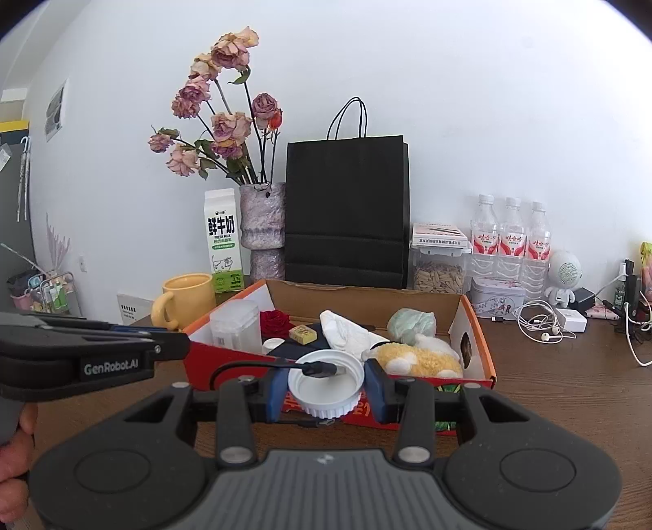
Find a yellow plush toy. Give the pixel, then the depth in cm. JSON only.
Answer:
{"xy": [419, 359], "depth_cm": 27.8}

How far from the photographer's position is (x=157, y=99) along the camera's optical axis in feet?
2.535

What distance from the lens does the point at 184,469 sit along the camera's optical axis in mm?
47

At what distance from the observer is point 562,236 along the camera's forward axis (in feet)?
1.689

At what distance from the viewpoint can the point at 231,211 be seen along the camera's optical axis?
0.624 m

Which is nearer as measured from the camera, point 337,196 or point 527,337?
point 527,337

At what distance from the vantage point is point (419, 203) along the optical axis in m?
0.620

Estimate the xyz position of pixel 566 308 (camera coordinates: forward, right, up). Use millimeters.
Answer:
(514, 527, -30)

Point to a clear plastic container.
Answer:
(236,326)

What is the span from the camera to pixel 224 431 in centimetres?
6.4

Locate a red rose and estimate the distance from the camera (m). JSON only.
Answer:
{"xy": [275, 321], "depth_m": 0.438}

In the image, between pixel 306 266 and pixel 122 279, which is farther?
pixel 122 279

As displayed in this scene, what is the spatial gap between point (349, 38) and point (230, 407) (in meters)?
0.797

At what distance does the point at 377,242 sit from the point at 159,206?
2.550 feet

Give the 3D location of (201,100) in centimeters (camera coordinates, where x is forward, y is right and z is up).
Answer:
(48.2, -25.2, 39.2)

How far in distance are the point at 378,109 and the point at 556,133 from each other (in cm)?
41.5

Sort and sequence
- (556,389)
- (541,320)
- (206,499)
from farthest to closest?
(541,320) → (556,389) → (206,499)

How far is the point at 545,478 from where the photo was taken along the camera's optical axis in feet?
0.128

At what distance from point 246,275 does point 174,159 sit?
35.0 cm

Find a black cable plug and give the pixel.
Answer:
[320, 369]

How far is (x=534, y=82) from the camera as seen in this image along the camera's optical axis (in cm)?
42.5
